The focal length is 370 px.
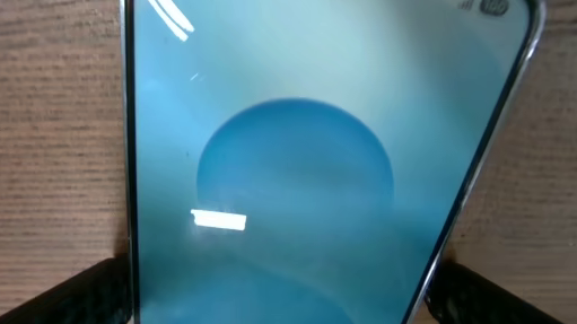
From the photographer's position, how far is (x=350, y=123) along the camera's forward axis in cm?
7.4

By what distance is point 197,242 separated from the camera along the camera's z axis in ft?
0.28

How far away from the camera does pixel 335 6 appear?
2.55 inches

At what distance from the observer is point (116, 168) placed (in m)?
0.09

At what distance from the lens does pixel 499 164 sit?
8.3 centimetres

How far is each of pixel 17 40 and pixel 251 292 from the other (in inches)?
2.98

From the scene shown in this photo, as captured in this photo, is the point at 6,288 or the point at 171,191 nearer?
the point at 171,191

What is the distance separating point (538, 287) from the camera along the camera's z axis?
0.328 ft

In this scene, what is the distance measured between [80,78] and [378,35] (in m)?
0.06

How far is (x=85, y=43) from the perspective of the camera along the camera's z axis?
72 mm

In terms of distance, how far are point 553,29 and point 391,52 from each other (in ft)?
0.11

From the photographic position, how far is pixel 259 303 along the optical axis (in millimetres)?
94

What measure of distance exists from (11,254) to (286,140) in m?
0.08

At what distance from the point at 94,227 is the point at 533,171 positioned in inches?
4.23

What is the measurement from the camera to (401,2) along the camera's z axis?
6.5 centimetres

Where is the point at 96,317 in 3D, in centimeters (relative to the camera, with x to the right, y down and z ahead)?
(-4.4, 3.5, 8.4)

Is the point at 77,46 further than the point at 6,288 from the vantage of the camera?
No

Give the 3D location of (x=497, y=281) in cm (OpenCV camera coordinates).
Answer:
(5.7, 3.2, 9.9)

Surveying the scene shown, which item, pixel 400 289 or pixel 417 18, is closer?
pixel 417 18

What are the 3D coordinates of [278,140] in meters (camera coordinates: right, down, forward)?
(-0.002, -0.004, 0.075)
